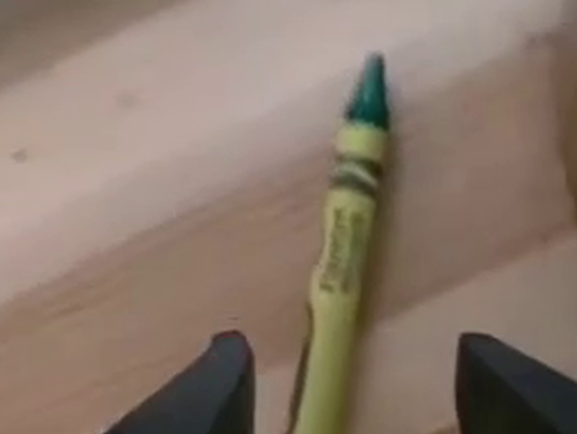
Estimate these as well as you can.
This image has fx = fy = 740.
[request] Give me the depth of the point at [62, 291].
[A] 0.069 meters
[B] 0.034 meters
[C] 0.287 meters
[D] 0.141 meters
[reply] [D] 0.141 meters
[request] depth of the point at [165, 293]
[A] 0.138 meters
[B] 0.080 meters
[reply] [A] 0.138 meters
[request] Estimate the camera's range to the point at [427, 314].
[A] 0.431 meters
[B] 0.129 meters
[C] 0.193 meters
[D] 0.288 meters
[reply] [B] 0.129 meters
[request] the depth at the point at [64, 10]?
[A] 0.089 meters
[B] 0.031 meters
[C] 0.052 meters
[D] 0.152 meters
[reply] [D] 0.152 meters
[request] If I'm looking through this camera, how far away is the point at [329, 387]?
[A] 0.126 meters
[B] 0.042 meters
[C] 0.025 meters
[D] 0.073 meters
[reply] [A] 0.126 meters
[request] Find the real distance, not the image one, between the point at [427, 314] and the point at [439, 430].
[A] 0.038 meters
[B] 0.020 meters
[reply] [B] 0.020 meters
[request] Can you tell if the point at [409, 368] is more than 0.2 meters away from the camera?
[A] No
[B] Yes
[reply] [A] No
